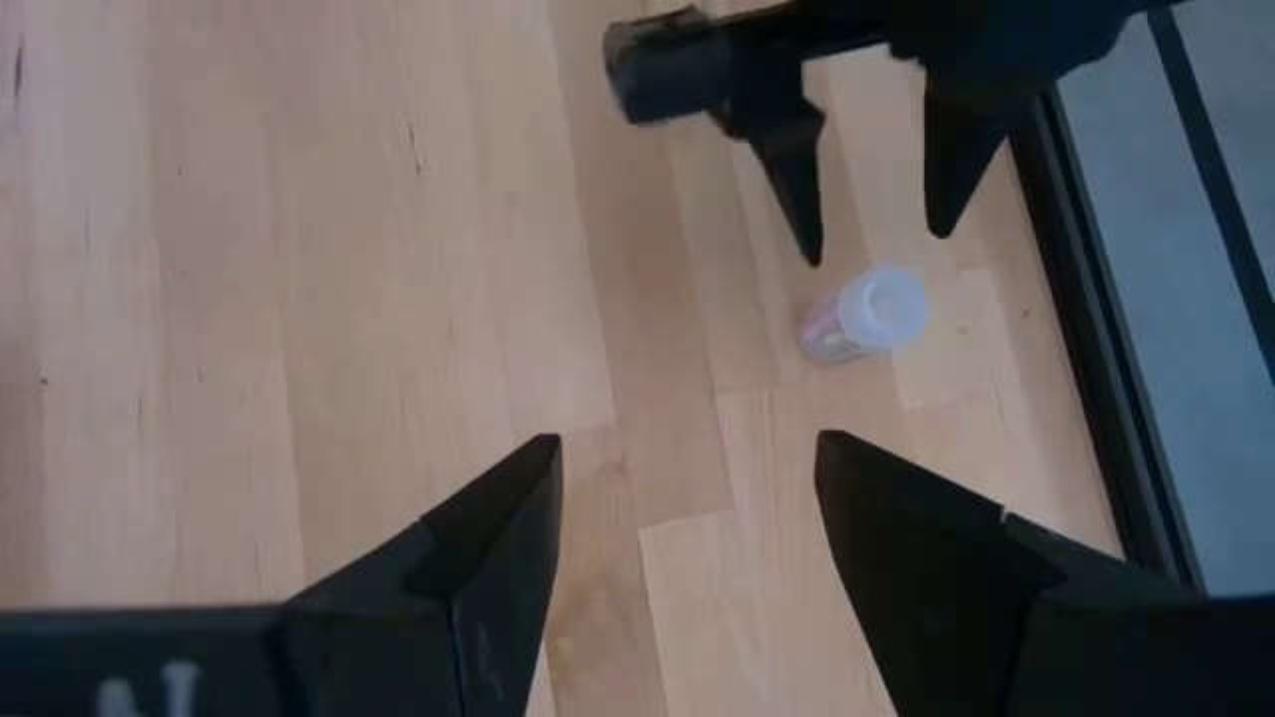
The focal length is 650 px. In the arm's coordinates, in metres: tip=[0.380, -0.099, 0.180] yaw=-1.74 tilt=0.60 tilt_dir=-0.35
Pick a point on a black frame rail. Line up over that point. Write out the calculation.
Black frame rail: pixel (1106, 299)
Where the gripper would land: (606, 494)
Offset right in the image ≈ 0.252 m
Offset up in the image ≈ 0.098 m
Image right, in the arm's axes = (cos(yaw), sin(yaw)) = (cos(-1.74), sin(-1.74)) = (-0.168, -0.986)
Image up, in the arm's axes = (-sin(yaw), cos(yaw)) = (0.986, -0.168)
Move = offset right × image right + offset up × image up = 0.252 × (-0.168, -0.986) + 0.098 × (0.986, -0.168) = (0.054, -0.265) m
Goal = tip + move = (0.380, -0.099) + (0.054, -0.265) = (0.434, -0.364) m
Length of the move = √(0.054² + (-0.265)²) = 0.270 m
Lined up before moving (within 0.02 m)? 0.270 ≥ 0.02, so no
